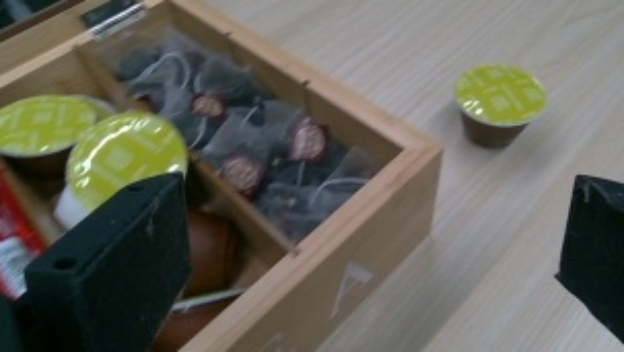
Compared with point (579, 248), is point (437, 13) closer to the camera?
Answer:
nope
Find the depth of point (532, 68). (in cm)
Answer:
32.7 cm
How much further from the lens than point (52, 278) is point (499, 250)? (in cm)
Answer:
18.0 cm
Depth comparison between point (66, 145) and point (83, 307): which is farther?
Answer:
point (66, 145)
